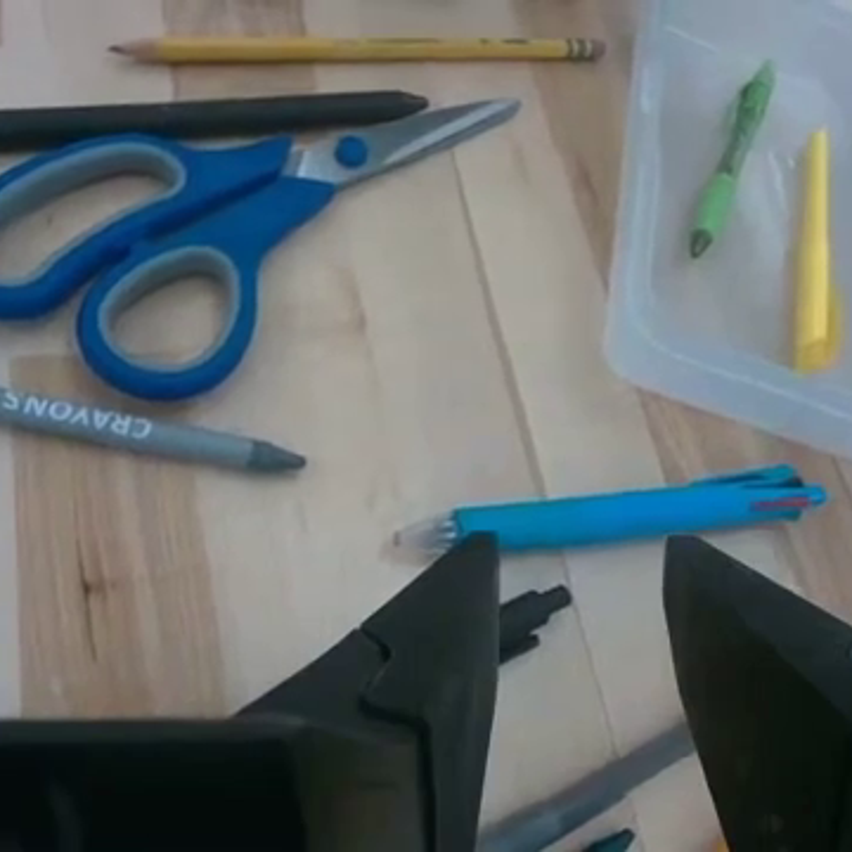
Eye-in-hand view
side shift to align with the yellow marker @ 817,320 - Right by 4.1 inches.
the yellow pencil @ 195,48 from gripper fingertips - 8.6 inches.
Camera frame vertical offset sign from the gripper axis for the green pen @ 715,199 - Up.
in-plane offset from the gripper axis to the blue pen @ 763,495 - Right by 2.7 inches and down by 2.0 inches.
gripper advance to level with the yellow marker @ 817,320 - 7.3 inches.
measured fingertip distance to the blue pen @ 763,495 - 6.0 inches.
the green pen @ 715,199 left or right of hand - Right.
